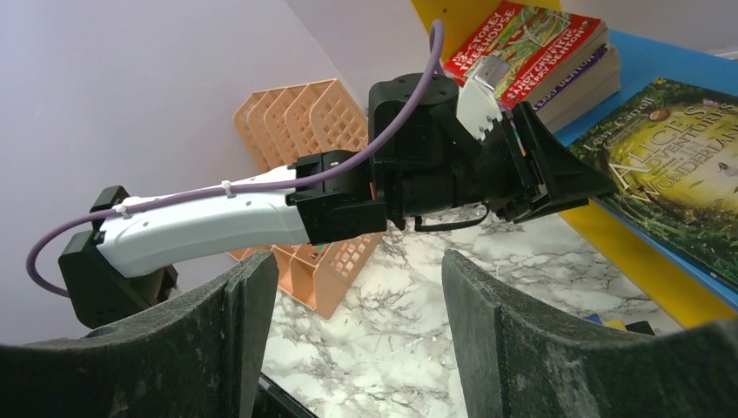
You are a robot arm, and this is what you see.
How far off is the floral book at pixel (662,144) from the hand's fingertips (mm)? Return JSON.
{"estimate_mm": 363}
